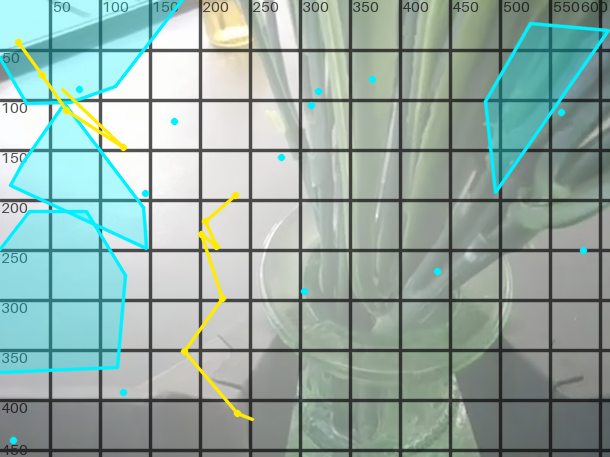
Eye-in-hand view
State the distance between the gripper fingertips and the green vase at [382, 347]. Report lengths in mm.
31 mm
